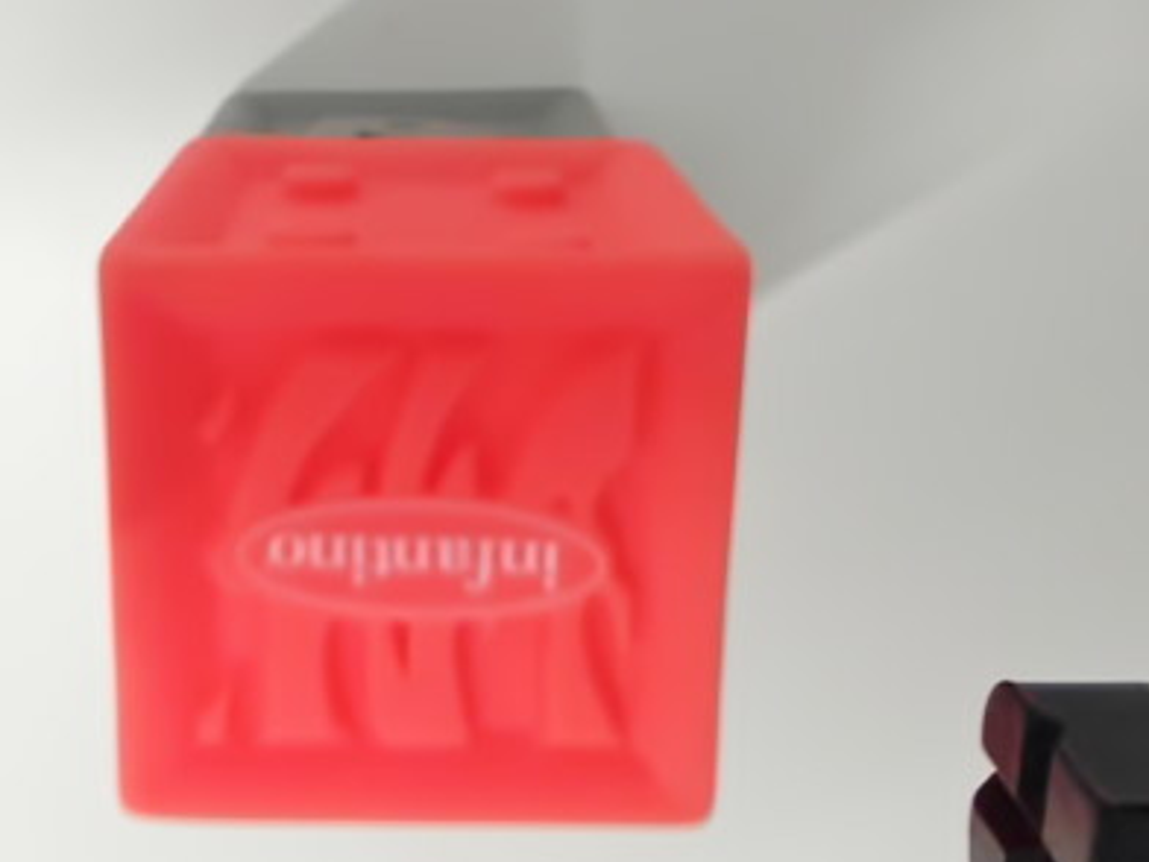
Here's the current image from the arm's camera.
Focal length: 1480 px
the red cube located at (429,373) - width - 53 mm
